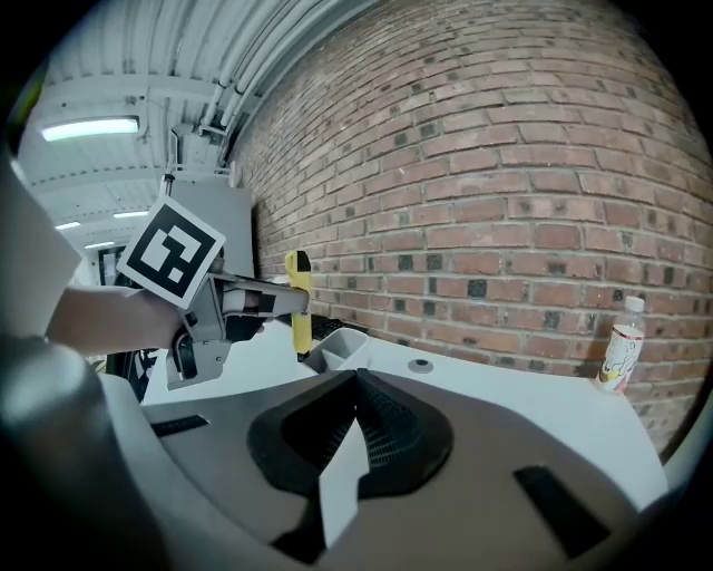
[request] Can you tell how far point (x=345, y=200) is from the camera in inches?
[reply] It's about 20.5 inches away.
[request] Can you tell how far point (x=340, y=342) is from the camera in inches?
[reply] It's about 14.3 inches away.
[request] Can you tell how far point (x=507, y=287) is from the camera in inches?
[reply] It's about 11.4 inches away.
[request] Can you tell how far point (x=265, y=247) is from the camera in inches?
[reply] It's about 37.6 inches away.
[request] Can you tell how far point (x=480, y=279) is from the camera in inches?
[reply] It's about 12.7 inches away.
[request] Can you tell how far point (x=293, y=291) is from the camera in inches?
[reply] It's about 7.4 inches away.
[request] Could you check if point (x=245, y=176) is closer to the camera than 100 inches?
[reply] yes
